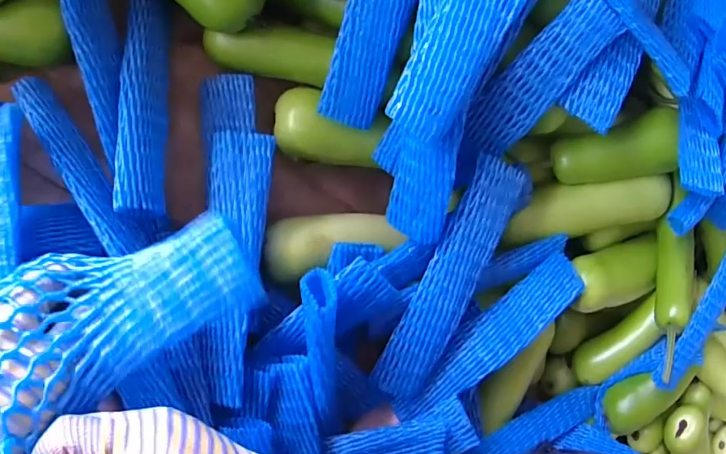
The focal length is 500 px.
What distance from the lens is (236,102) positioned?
0.440m

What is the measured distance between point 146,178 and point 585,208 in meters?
0.434

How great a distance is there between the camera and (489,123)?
0.432 metres

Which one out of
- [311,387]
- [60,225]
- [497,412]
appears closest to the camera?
[60,225]

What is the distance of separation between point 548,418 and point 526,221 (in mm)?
236

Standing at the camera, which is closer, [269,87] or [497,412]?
[269,87]

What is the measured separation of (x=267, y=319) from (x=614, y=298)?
1.220ft

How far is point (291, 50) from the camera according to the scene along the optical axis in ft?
1.457

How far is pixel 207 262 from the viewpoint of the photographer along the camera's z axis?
0.218m

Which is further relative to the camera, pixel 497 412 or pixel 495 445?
pixel 497 412

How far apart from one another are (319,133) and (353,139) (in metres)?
0.033

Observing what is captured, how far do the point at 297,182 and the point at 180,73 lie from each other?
157mm

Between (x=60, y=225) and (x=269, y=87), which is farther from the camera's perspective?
(x=269, y=87)

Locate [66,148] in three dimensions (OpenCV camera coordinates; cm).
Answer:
(-23.2, -6.8, 34.5)

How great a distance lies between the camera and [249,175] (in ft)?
1.375

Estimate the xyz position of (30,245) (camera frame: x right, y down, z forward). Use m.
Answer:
(-0.250, 0.011, 0.317)

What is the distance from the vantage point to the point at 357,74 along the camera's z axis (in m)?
0.415

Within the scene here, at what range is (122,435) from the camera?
6.82 inches

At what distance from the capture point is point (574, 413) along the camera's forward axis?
568mm

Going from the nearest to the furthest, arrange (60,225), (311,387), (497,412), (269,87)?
(60,225), (311,387), (269,87), (497,412)

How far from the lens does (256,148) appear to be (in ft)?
1.405

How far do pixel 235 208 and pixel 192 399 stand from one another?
0.166m

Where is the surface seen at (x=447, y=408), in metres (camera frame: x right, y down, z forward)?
(0.093, 0.173, 0.469)
